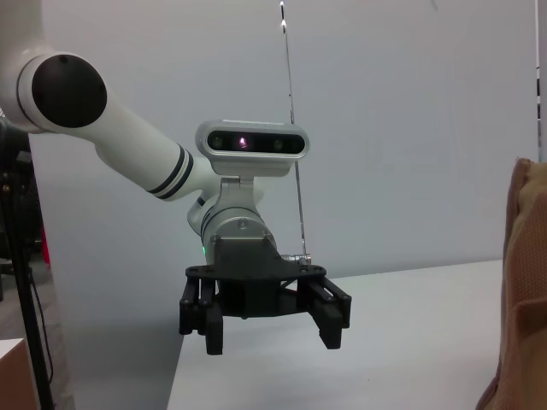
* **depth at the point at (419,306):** 739mm
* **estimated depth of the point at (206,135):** 422mm
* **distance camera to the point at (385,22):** 814mm
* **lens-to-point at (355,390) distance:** 549mm
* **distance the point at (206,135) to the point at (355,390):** 316mm
